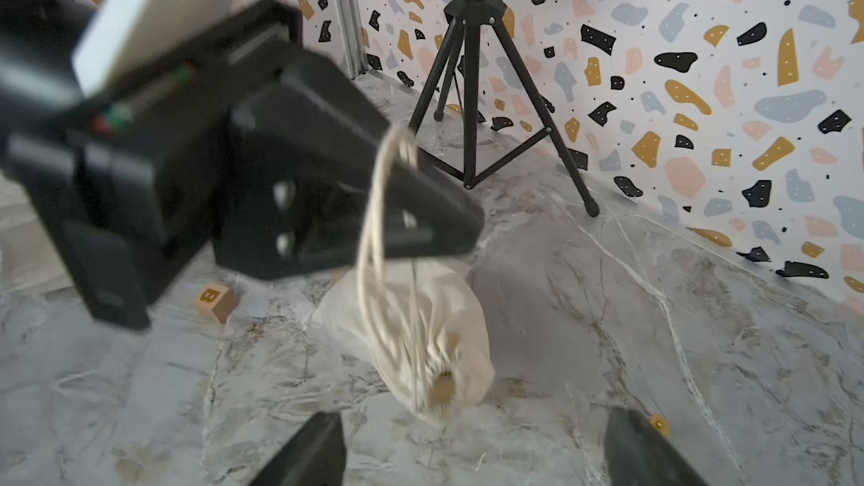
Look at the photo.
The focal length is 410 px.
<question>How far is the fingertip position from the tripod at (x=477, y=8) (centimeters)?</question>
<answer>41.5 centimeters</answer>
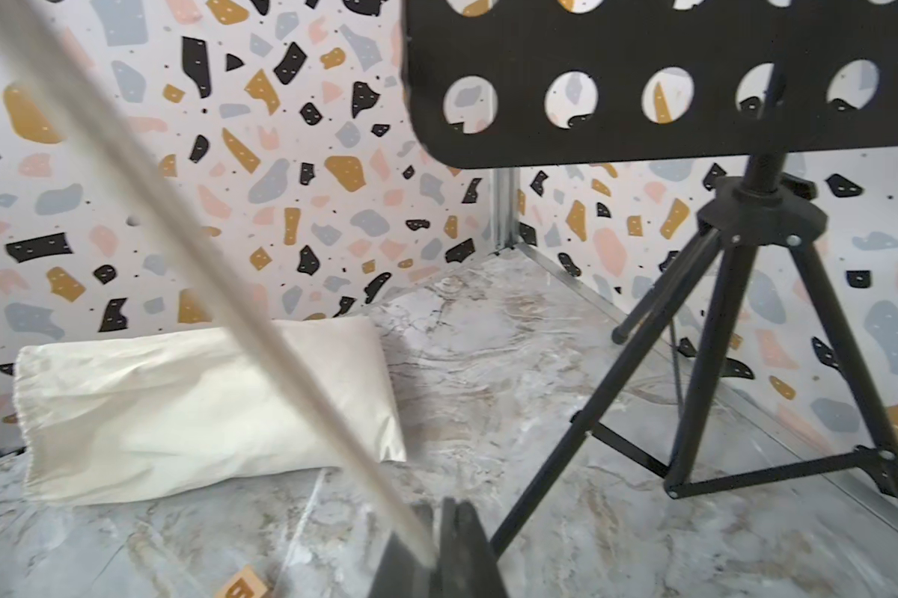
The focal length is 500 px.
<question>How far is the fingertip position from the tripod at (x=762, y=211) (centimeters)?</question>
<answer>26.9 centimeters</answer>
